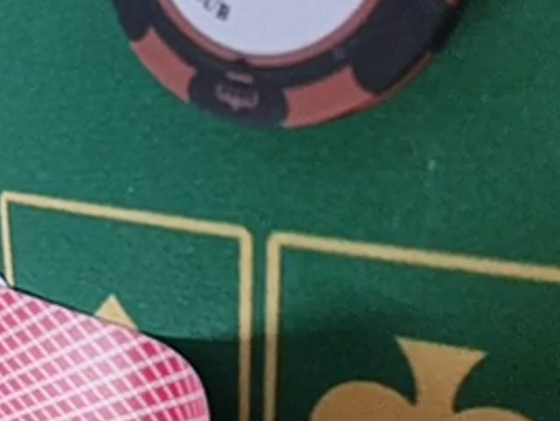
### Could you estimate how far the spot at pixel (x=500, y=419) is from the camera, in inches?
3.0 in

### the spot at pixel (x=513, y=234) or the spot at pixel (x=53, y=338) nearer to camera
The spot at pixel (x=513, y=234)

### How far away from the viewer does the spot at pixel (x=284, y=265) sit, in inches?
3.3 in

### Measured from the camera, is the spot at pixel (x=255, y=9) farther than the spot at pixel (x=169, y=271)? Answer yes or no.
No

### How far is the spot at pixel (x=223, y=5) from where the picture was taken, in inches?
2.7 in

